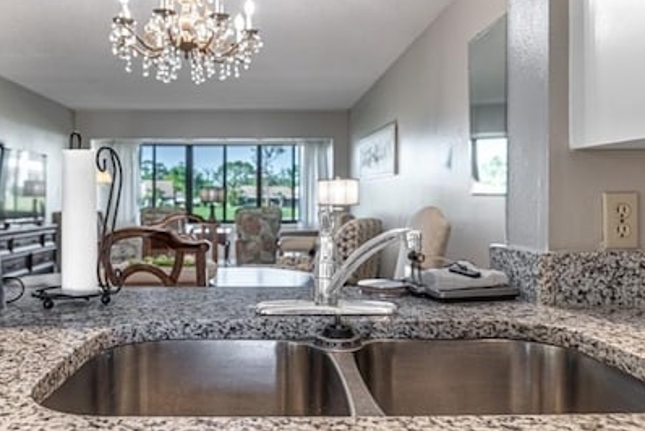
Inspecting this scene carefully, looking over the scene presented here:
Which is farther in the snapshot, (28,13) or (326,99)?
(326,99)

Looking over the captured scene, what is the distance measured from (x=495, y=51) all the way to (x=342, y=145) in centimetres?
496

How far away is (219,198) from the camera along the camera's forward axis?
844 cm

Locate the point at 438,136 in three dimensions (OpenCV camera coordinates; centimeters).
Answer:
(75, -52, 372)

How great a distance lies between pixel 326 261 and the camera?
122cm

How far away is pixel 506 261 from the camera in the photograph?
1419mm

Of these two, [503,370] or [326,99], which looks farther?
[326,99]

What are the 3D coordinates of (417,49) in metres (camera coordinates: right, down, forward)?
(0.70, -1.25, 4.24)

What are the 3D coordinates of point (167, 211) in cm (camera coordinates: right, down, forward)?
(-200, -5, 701)

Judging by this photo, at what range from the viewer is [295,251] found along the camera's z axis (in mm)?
5963

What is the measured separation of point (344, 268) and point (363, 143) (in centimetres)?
535

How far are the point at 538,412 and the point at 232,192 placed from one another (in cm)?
762

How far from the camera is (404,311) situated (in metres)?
1.20

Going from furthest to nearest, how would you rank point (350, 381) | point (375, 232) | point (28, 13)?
1. point (375, 232)
2. point (28, 13)
3. point (350, 381)

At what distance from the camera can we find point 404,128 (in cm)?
466

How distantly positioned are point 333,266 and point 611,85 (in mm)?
658

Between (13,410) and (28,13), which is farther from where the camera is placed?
(28,13)

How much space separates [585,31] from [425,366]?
0.78 meters

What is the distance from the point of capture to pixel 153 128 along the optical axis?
23.9ft

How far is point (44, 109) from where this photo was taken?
6.12m

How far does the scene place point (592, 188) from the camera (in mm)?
1305

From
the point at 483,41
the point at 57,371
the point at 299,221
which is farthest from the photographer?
the point at 299,221

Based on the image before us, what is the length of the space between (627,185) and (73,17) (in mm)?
3421
